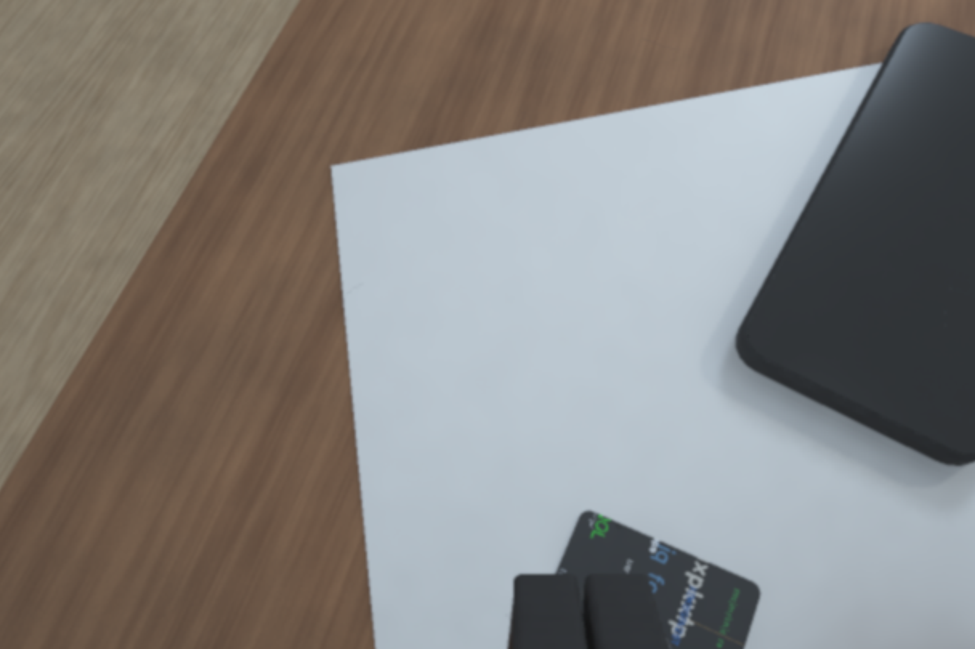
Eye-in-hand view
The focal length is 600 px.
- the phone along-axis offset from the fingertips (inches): 4.8
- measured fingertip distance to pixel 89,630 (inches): 6.3
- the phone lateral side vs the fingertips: right
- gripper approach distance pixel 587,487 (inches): 3.3
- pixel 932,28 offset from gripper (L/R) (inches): 5.7 to the right
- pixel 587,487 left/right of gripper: right
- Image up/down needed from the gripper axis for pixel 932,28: up
